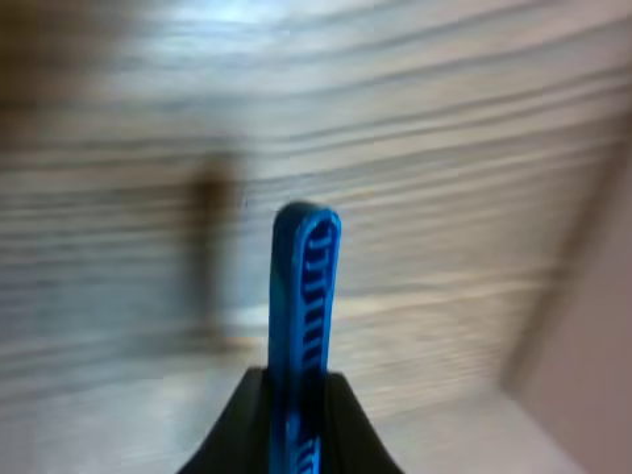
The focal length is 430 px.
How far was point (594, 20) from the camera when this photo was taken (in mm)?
128

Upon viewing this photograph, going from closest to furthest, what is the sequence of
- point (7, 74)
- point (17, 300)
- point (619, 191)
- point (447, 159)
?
point (7, 74)
point (17, 300)
point (447, 159)
point (619, 191)

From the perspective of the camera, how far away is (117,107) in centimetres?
8.9

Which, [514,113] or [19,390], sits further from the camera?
[514,113]

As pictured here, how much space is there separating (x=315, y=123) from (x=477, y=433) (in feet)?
0.64

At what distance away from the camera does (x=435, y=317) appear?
165 millimetres

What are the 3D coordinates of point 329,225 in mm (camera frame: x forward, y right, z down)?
(77, 2, -2)

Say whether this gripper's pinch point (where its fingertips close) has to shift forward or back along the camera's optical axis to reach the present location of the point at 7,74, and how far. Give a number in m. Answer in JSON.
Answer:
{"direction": "back", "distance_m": 0.017}

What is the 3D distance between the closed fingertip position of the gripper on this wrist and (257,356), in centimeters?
4.7

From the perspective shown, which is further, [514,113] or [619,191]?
[619,191]

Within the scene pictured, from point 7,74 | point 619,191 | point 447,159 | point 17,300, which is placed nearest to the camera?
point 7,74

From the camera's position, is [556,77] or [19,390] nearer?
[19,390]

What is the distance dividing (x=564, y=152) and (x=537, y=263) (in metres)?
0.05

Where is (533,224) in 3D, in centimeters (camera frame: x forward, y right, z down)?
(16.1, 8.0, -0.5)

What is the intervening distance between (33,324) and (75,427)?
4.1 centimetres

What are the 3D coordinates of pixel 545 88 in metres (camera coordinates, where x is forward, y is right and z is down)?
(0.132, 0.069, -0.045)

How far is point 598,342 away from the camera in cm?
17.5

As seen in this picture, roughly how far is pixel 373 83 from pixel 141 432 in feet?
0.42

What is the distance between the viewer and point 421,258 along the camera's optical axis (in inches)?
5.79

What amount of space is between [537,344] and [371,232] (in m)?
0.12

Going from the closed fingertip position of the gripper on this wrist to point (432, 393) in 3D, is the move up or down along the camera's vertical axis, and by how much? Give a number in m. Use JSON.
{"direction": "down", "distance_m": 0.035}

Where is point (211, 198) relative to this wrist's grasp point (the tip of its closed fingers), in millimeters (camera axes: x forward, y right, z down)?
(12, -20, -44)

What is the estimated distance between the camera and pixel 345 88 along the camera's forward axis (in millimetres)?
106

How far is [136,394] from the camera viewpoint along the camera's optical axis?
12.8cm

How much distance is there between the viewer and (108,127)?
9.0 cm

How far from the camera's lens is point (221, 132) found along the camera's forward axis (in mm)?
100

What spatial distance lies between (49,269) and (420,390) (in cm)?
15.1
